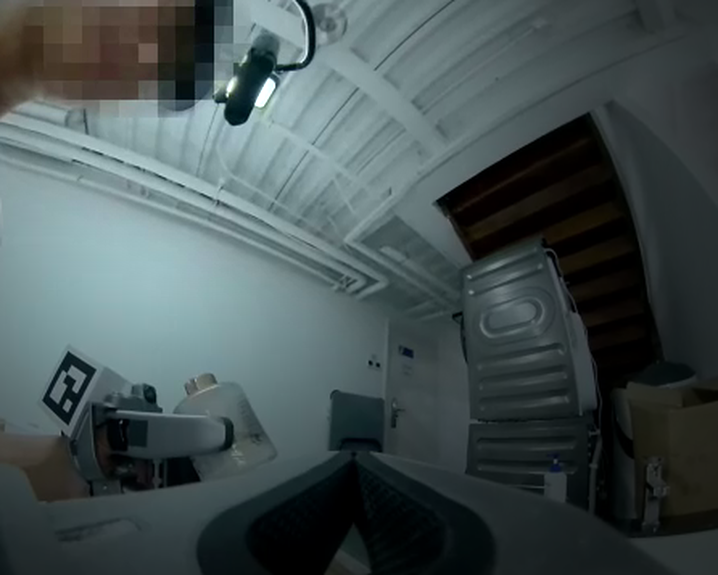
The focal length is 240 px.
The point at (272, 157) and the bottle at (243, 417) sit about 2.04m from each other.
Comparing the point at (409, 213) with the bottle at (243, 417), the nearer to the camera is the bottle at (243, 417).
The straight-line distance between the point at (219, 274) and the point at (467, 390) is 3.09m.
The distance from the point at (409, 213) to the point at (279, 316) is 1.41m.
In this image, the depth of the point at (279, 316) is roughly 2.11m.
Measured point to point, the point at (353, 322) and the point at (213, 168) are 1.99m apart.
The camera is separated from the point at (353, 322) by 2.62m.
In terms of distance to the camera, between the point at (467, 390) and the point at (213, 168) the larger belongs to the point at (467, 390).
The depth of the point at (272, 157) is 1.77m.
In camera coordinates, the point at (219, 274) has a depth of 1.93m.
